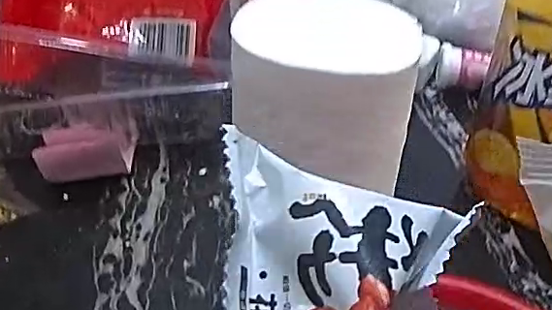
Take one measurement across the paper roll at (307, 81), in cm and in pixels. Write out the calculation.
Physical size ≈ 7.0 cm
Edges: (232, 66), (412, 102)
Apparent size = √((412 − 232)² + (102 − 66)²) = 184 px
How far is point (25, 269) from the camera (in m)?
0.278
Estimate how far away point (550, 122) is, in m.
0.288
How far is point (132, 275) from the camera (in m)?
0.286
